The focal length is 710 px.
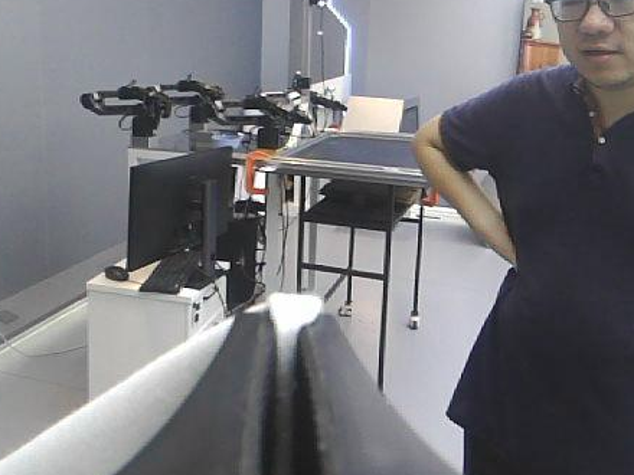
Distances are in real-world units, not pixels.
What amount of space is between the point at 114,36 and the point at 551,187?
335.4 centimetres

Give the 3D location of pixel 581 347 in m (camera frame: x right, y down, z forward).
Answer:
(0.389, 0.160, 1.102)

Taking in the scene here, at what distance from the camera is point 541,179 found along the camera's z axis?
3.558 feet

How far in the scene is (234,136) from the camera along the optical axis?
308.3 cm

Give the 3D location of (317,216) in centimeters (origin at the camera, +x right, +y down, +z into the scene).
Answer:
(0.3, -8.8, 300.0)

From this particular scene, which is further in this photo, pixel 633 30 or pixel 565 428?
pixel 565 428

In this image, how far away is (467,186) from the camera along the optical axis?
4.155 feet

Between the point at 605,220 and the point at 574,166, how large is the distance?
0.286ft

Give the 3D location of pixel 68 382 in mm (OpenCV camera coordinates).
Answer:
(-1048, 608, 3024)

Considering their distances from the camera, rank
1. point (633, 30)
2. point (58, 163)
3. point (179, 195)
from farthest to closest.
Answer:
point (58, 163) → point (179, 195) → point (633, 30)

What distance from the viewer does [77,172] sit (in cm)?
374.4

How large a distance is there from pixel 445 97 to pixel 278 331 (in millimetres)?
5678

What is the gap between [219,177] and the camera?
8.545 feet

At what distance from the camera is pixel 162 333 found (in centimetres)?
248.1

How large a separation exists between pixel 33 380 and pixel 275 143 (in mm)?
1433

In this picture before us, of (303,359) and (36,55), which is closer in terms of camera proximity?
(303,359)

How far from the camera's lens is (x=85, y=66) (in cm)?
368.0

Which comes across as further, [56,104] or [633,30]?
[56,104]

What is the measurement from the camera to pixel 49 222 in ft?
11.842

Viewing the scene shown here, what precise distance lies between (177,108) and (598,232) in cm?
254.6

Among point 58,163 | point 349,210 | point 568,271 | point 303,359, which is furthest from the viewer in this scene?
point 58,163

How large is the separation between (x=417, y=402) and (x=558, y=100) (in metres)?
2.102

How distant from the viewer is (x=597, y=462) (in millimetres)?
1142
